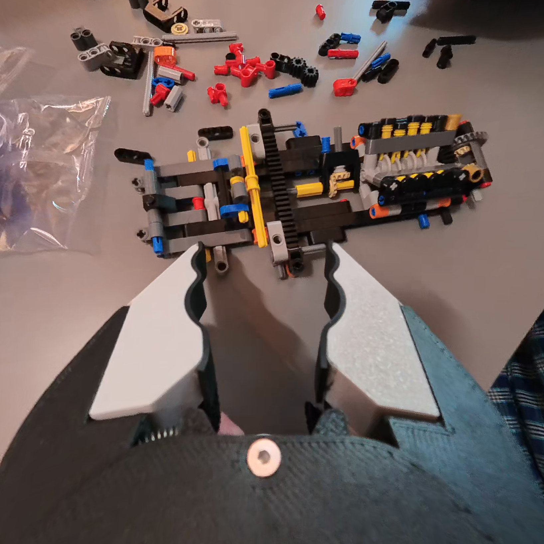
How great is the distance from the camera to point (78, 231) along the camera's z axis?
0.514 feet

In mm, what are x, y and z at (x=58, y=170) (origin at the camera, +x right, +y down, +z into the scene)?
(-130, -61, 158)

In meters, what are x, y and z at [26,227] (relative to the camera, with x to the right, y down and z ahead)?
(-0.141, -0.025, 0.150)

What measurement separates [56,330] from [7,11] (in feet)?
0.83

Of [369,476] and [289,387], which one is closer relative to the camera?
[369,476]

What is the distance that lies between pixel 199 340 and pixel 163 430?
2.3 cm

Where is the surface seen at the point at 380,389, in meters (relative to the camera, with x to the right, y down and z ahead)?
(0.026, 0.028, 0.066)

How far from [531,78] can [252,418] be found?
1.056 feet

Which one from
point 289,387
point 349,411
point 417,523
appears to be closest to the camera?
point 417,523

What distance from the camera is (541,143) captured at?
0.654ft

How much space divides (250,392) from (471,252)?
159 mm

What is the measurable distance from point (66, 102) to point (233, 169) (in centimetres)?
13.2

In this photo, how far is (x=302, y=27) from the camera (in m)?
0.22

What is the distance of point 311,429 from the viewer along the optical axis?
5.35 inches

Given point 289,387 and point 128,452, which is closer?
point 128,452

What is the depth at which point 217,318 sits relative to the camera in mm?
149

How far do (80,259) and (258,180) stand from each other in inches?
4.48

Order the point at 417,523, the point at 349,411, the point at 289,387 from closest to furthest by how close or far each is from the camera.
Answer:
the point at 417,523
the point at 349,411
the point at 289,387

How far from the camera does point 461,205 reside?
0.18 metres

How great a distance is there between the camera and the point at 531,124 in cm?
20.4

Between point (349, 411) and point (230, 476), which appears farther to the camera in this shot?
point (349, 411)

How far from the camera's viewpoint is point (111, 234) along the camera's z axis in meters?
0.16

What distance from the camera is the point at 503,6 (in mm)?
238
